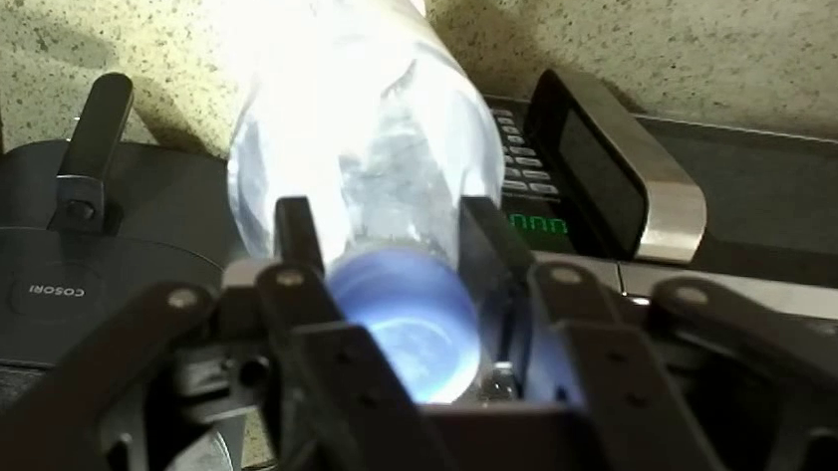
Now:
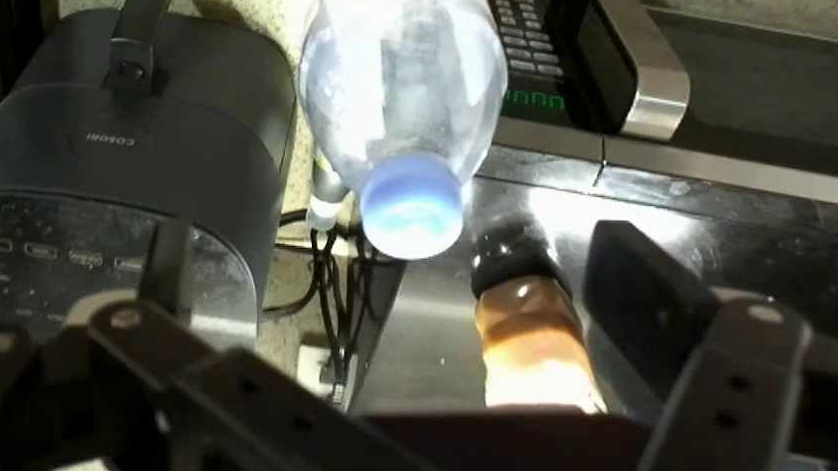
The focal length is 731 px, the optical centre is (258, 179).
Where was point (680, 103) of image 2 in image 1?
[697, 220]
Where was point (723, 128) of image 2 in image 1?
[743, 246]
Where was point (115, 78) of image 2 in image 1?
[62, 218]
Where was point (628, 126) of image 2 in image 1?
[643, 250]
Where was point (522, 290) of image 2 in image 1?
hidden
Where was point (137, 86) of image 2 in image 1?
[87, 226]
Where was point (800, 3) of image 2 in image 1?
[778, 103]
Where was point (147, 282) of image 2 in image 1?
on the gripper
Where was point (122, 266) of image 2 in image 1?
hidden
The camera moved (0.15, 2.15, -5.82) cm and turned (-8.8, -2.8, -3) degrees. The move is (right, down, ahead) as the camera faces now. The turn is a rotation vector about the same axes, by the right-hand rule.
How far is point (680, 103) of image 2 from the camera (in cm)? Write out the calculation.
In image 1: (697, 220)
Lens distortion: small
With the camera's turn undone = (697, 220) rotated by (8.8, 2.8, 3) degrees = (748, 132)
Shift in x = 748 - 680 = 68 px
Pixels from centre = 748 - 258 = 490 px
Depth = (focal length * move right - pixels from centre * move ahead) / shift = (731 * 0.15 - 490 * (-5.82)) / 68 = (109.65 - (-2851.8)) / 68 = 2961.45 / 68 = 43.6 cm
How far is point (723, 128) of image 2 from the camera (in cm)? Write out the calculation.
In image 1: (743, 246)
Lens distortion: small
With the camera's turn undone = (743, 246) rotated by (8.8, 2.8, 3) degrees = (792, 161)
Shift in x = 792 - 723 = 69 px
Pixels from centre = 792 - 258 = 534 px
Depth = (focal length * move right - pixels from centre * move ahead) / shift = (731 * 0.15 - 534 * (-5.82)) / 69 = (109.65 - (-3107.88)) / 69 = 3217.53 / 69 = 46.6 cm
